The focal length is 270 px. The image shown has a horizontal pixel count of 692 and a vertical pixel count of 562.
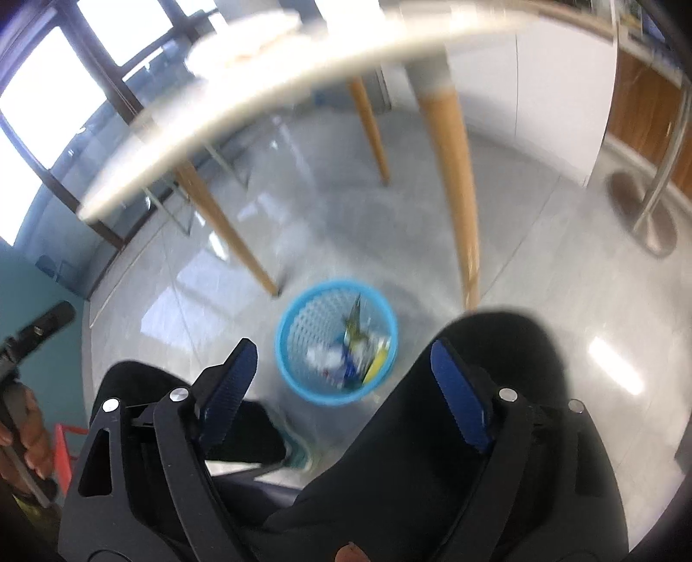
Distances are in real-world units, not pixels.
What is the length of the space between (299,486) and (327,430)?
209mm

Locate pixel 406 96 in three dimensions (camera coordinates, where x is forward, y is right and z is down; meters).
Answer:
(1.212, 0.349, -0.992)

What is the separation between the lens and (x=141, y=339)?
111.8 centimetres

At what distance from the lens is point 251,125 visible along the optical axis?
78.35 inches

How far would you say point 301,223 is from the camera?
1.10 metres

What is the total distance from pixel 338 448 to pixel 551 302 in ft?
2.45

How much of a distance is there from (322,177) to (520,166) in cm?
91.2

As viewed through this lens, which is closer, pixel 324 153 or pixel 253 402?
pixel 253 402

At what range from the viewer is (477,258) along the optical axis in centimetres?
44.6

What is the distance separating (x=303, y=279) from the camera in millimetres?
950

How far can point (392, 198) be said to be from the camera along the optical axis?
1.01 metres

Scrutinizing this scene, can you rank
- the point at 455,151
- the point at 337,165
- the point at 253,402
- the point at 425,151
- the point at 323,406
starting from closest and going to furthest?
the point at 455,151
the point at 253,402
the point at 323,406
the point at 425,151
the point at 337,165

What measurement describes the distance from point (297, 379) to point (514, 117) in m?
1.23

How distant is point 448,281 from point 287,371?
531 mm

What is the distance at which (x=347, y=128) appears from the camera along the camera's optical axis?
1.40 meters

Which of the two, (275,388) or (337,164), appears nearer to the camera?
(275,388)

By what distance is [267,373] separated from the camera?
81.0 centimetres

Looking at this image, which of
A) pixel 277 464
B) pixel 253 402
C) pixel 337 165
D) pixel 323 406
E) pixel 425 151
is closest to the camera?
pixel 277 464

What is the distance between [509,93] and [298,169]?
3.595 feet

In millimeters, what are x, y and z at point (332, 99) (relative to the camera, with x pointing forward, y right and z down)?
(1505, -74, -1177)

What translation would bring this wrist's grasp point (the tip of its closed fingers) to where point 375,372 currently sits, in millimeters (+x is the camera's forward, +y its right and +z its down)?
(433, 68, 179)

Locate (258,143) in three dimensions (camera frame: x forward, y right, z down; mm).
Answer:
(1704, -621, -960)

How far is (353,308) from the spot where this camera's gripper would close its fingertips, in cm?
53.8

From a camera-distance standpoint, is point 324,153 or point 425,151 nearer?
point 425,151

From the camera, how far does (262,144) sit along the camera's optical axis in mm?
1668

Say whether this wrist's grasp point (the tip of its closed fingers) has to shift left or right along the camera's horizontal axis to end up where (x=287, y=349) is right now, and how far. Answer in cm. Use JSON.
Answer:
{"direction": "left", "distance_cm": 12.9}

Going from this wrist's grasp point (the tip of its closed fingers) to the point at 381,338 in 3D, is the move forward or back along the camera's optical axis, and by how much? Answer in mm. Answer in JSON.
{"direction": "forward", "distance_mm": 494}
